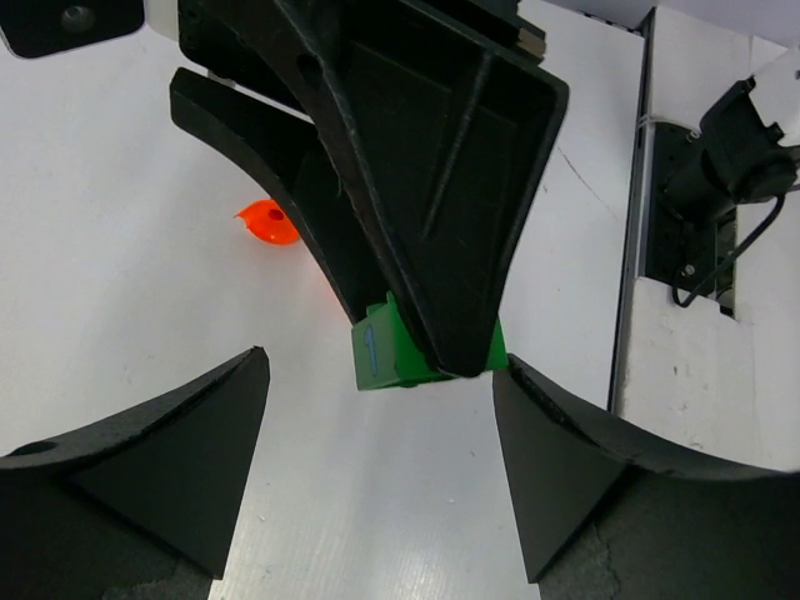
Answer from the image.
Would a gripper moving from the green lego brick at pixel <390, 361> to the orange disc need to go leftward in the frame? yes
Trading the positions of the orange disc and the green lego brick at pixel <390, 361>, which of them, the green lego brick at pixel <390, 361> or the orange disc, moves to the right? the orange disc
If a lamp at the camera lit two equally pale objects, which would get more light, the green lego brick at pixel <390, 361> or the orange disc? the green lego brick
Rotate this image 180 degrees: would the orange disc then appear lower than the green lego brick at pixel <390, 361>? yes
